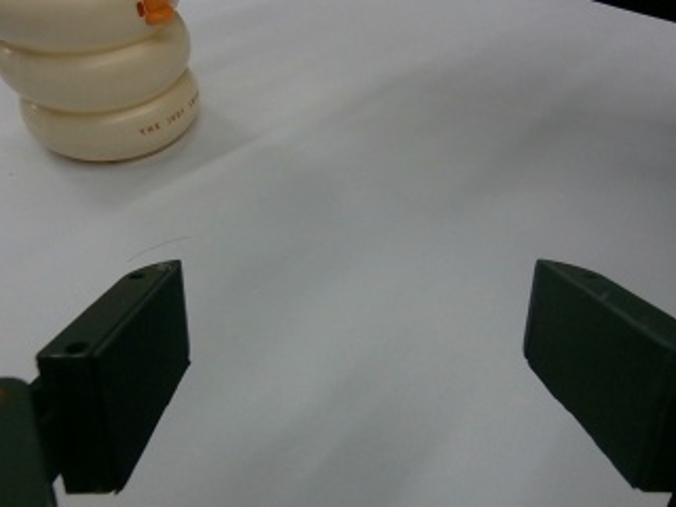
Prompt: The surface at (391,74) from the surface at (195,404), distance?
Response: 28.8 cm

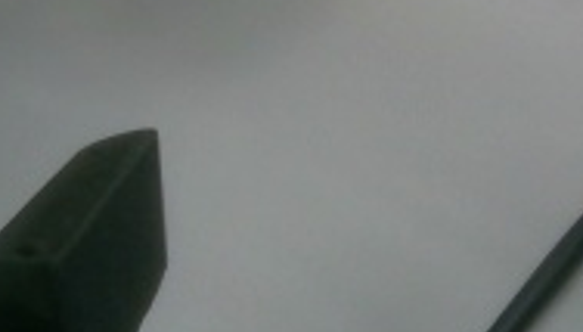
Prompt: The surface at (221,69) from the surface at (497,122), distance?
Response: 11.2 cm

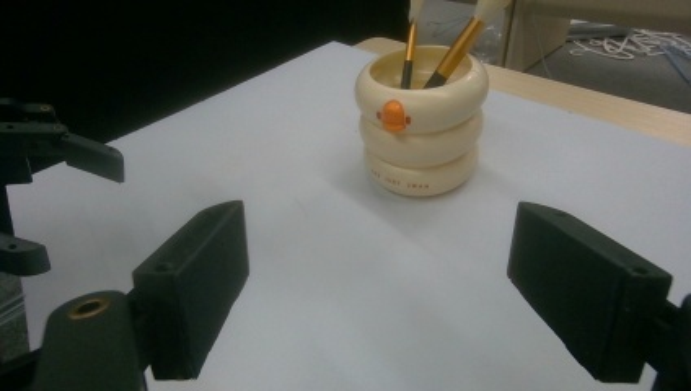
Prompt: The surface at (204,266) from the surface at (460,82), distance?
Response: 22.7 cm

